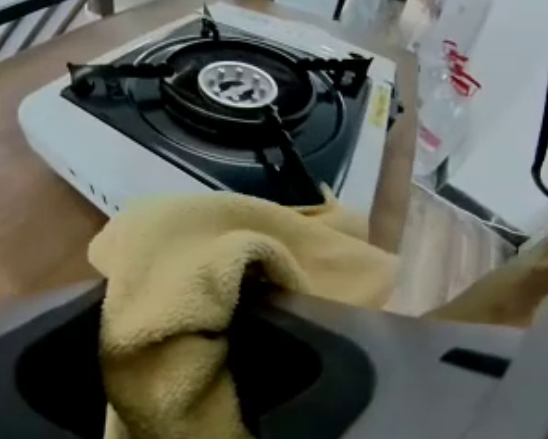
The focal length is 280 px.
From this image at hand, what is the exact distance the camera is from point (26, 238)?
6.69 inches

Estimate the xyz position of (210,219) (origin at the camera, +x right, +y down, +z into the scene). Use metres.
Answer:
(-0.021, 0.000, 0.096)

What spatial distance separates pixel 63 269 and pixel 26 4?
1.745ft

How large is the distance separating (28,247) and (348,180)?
0.243 m

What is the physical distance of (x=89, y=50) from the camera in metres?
0.314

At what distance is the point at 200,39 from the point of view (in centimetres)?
23.3

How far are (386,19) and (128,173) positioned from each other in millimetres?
4213

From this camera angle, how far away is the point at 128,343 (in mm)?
73

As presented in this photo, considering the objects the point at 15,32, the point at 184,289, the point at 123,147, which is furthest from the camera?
the point at 15,32

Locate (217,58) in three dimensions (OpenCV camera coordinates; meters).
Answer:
(-0.044, -0.146, 0.227)

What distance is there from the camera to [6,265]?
15.4 cm

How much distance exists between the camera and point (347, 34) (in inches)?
21.93

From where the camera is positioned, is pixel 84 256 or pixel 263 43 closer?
pixel 84 256

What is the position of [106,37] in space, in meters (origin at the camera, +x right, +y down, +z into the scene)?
(-0.266, -0.305, 0.344)

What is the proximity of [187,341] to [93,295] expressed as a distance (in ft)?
0.103

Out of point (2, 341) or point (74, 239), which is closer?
point (2, 341)

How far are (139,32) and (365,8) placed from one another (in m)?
2.015

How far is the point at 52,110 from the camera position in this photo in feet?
0.485

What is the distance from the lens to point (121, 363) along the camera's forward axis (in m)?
0.076

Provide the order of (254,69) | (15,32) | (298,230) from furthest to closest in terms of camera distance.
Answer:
(15,32) → (254,69) → (298,230)

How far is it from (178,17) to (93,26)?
6.94 inches

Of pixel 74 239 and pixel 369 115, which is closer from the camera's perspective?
pixel 74 239

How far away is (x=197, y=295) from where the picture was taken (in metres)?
0.080
